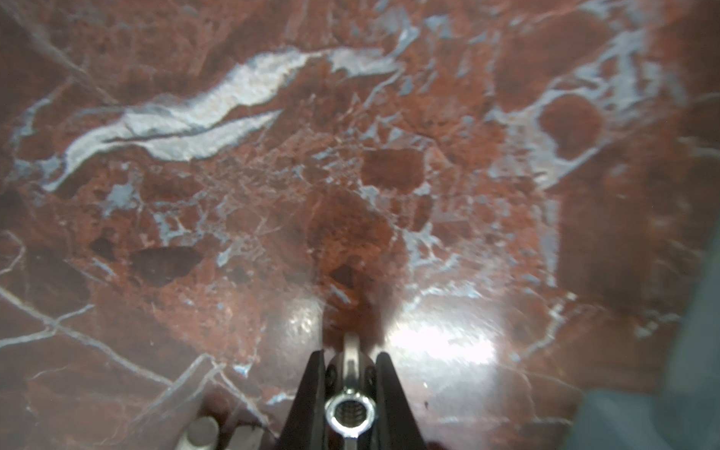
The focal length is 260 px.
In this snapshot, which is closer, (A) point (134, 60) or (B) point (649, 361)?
(A) point (134, 60)

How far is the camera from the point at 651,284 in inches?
3.61

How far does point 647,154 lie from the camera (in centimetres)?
7.9

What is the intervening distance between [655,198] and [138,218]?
17.4cm

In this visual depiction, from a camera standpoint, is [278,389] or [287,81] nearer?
[287,81]

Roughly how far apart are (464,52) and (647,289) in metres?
0.102

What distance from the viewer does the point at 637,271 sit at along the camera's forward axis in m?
0.091

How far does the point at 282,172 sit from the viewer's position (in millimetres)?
84

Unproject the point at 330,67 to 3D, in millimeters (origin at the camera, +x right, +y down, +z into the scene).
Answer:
(-9, -43, 75)

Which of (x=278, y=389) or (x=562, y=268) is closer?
(x=562, y=268)

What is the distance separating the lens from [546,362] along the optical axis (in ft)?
0.339

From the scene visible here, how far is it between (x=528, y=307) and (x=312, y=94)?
0.339ft

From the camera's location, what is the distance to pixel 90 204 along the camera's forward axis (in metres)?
0.089

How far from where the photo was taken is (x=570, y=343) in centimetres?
10.0

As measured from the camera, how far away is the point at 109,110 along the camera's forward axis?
0.262 feet

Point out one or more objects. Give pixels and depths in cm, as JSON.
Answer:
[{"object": "silver nut", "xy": [349, 415], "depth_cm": 6.8}]

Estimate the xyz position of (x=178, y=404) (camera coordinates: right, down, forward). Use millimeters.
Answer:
(-82, 76, 116)

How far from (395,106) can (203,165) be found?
0.212ft
